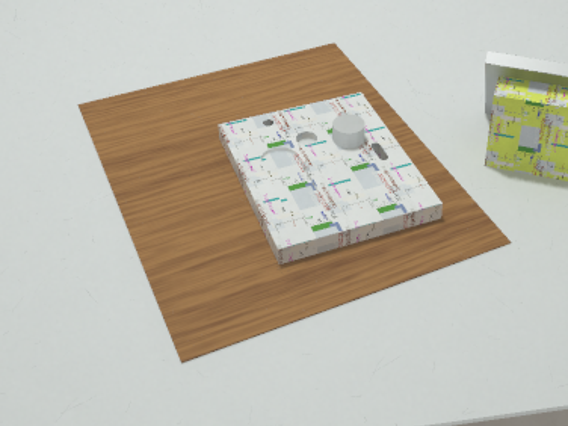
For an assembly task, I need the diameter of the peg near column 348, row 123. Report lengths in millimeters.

34

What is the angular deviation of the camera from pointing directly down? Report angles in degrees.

47

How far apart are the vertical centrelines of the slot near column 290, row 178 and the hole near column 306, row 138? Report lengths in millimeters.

67

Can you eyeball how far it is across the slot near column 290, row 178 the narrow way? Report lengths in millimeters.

39

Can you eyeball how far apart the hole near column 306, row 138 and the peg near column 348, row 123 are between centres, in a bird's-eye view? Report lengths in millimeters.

44

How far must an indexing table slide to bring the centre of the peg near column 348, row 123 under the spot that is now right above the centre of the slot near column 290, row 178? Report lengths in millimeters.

87

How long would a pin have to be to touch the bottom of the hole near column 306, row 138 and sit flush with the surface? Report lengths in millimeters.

9

